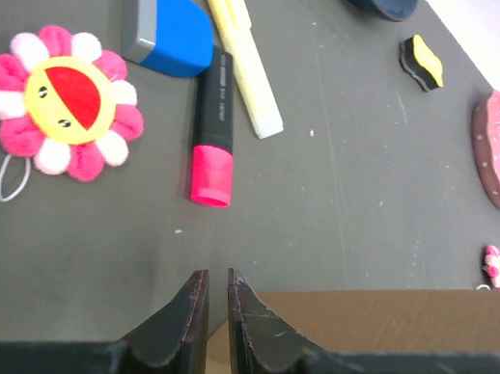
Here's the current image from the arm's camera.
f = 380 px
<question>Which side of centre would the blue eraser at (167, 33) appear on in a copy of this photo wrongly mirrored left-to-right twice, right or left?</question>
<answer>Left.</answer>
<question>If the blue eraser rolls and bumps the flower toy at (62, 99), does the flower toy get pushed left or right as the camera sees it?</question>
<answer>Left.</answer>
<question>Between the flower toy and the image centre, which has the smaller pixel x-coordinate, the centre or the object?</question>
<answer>The object.</answer>
